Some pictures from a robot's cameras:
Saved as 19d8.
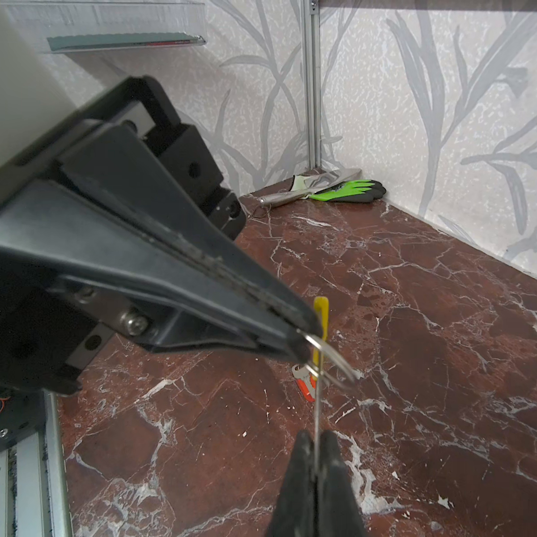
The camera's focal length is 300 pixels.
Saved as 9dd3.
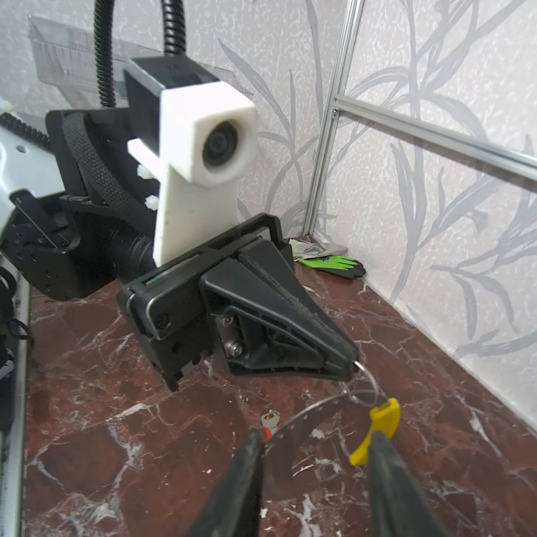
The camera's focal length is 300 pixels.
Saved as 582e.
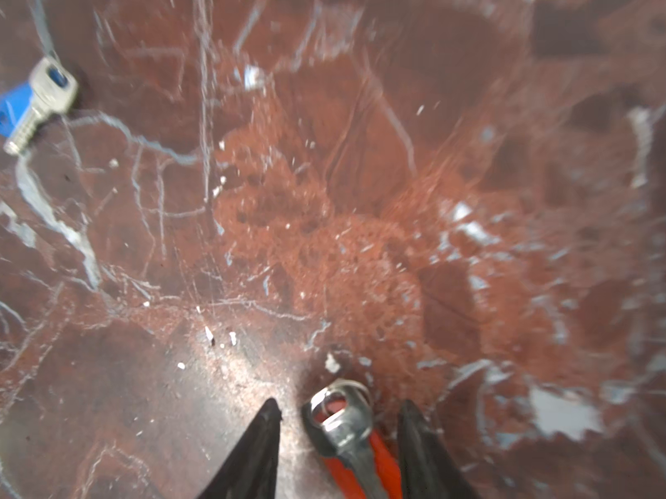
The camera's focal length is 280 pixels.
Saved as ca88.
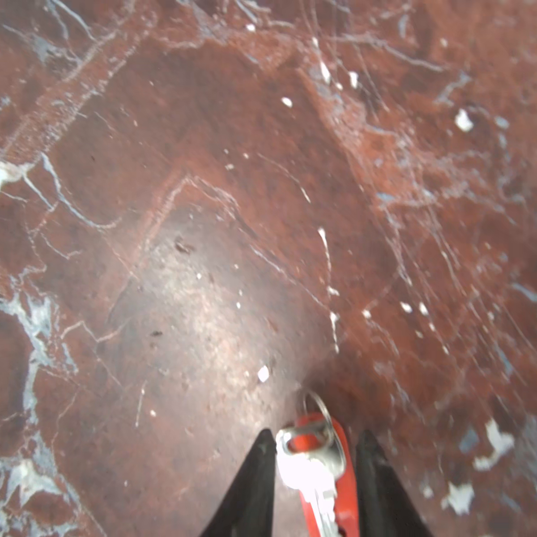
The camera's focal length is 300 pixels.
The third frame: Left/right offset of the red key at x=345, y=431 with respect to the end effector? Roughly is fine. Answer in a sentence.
The left-right offset of the red key at x=345, y=431 with respect to the end effector is 5 millimeters to the right.

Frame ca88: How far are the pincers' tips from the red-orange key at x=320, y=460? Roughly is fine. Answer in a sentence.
The Euclidean distance from the gripper fingertips to the red-orange key at x=320, y=460 is 18 millimeters.

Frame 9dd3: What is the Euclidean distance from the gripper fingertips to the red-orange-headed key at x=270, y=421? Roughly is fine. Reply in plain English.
Distance from the fingertips to the red-orange-headed key at x=270, y=421: 405 millimeters.

